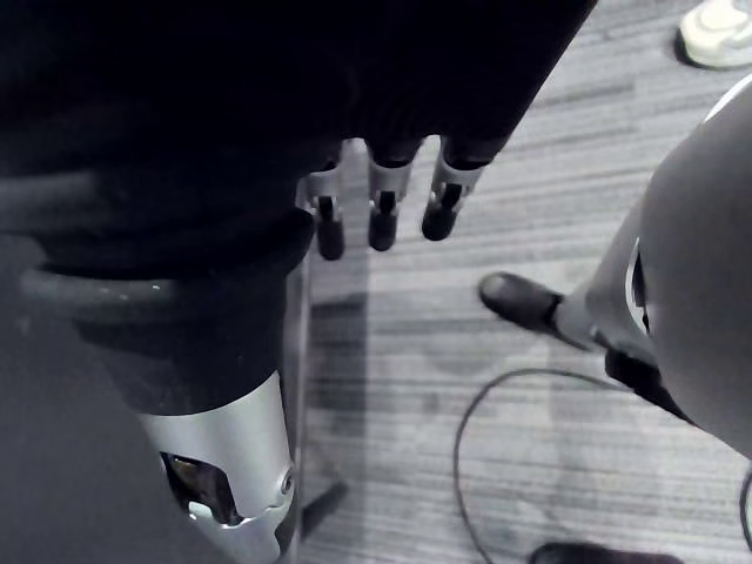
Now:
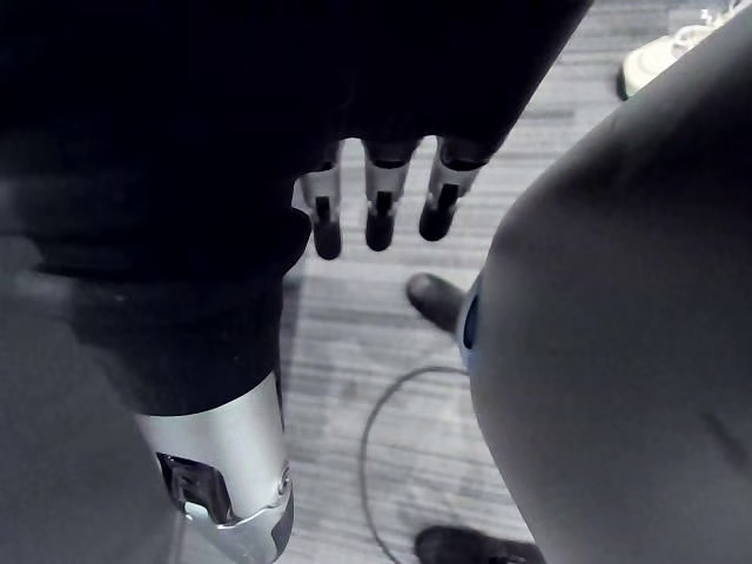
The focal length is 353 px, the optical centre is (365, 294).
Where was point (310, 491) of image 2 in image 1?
[405, 514]
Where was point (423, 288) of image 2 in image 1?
[497, 288]
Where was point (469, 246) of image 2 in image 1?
[541, 238]
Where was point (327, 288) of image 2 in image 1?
[393, 301]
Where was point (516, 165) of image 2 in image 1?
[578, 147]
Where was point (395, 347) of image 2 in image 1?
[475, 353]
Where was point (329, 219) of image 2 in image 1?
on the gripper
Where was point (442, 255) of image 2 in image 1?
[512, 251]
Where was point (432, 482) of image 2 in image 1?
[539, 495]
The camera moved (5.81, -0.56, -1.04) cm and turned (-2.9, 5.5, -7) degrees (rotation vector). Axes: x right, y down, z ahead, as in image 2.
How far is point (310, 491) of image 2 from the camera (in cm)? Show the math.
Same point in image 1: (405, 514)
Lens distortion: small
Corrected for the turn = (405, 514) rotated by (2.9, -5.5, 7) degrees = (345, 490)
Parallax in x = 345 - 310 = 35 px
Pixels from centre = 345 - 365 = -20 px
Depth = (focal length × move right - pixels from centre × move ahead) / parallax = (353 × 5.81 - (-20) × (-1.04)) / 35 = (2050.93 - 20.8) / 35 = 2030.13 / 35 = 58.0 cm
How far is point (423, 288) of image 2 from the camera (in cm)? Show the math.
Same point in image 1: (497, 288)
Lens distortion: small
Corrected for the turn = (497, 288) rotated by (2.9, -5.5, 7) degrees = (461, 284)
Parallax in x = 461 - 423 = 38 px
Pixels from centre = 461 - 365 = 96 px
Depth = (focal length × move right - pixels from centre × move ahead) / parallax = (353 × 5.81 - 96 × (-1.04)) / 38 = (2050.93 - (-99.84)) / 38 = 2150.77 / 38 = 56.6 cm
